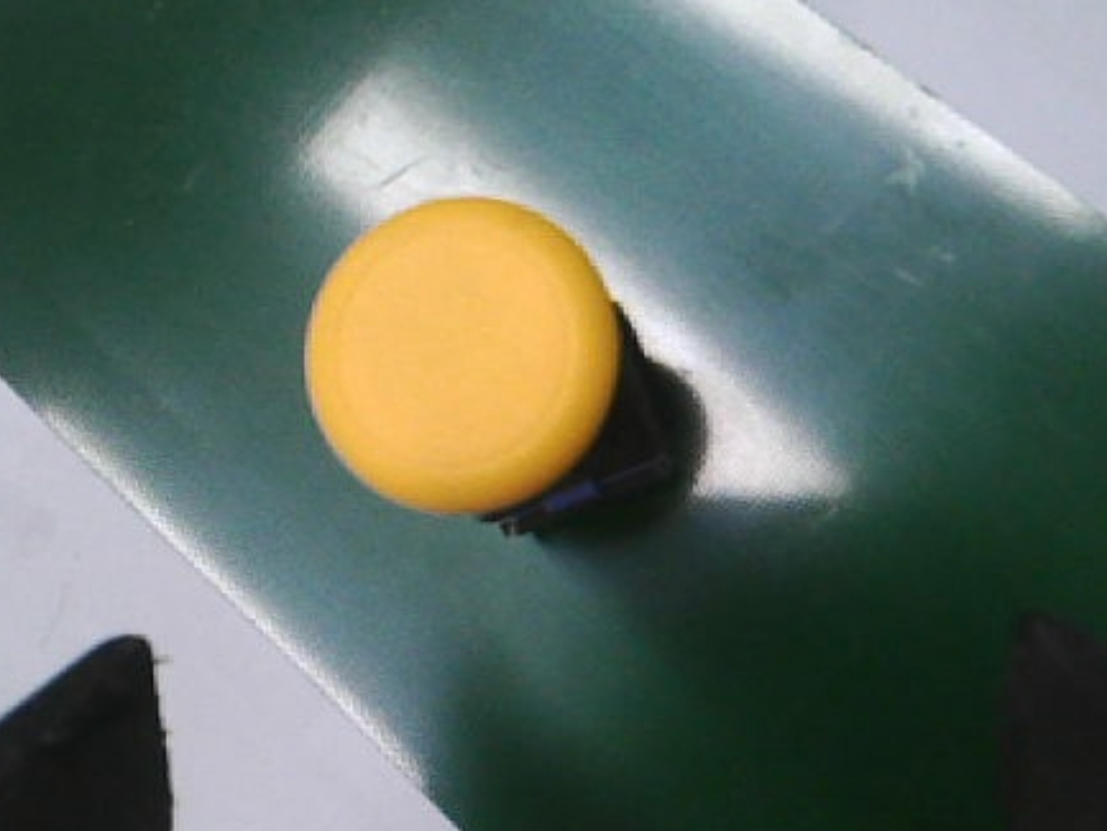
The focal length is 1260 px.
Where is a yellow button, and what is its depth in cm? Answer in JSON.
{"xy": [461, 346], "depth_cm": 14.3}
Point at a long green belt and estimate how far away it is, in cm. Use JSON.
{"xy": [108, 57], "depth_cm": 24.2}
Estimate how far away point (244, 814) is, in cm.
29.1
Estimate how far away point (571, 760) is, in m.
0.211
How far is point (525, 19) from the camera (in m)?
0.229
